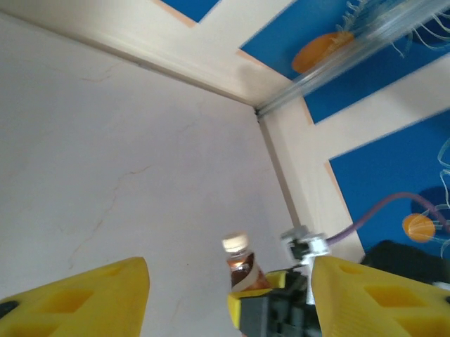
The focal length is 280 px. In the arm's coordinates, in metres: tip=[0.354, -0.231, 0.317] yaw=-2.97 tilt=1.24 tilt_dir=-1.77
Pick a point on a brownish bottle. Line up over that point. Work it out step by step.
Brownish bottle: at (247, 276)
Going straight down, the gripper lands at: (3, 335)
Offset right in the image ≈ 0.209 m
Offset up in the image ≈ 0.066 m
Image right, in the arm's axes = (cos(yaw), sin(yaw)) = (cos(-2.97), sin(-2.97)) = (-0.985, -0.171)
Image up, in the arm's axes = (-sin(yaw), cos(yaw)) = (0.171, -0.985)
Move = offset right × image right + offset up × image up = 0.209 × (-0.985, -0.171) + 0.066 × (0.171, -0.985) = (-0.195, -0.101) m
Goal = tip + move = (0.354, -0.231) + (-0.195, -0.101) = (0.159, -0.332) m
Distance to move = √((-0.195)² + (-0.101)²) = 0.220 m
Already lined up (within 0.02 m)? 0.220 ≥ 0.02, so no
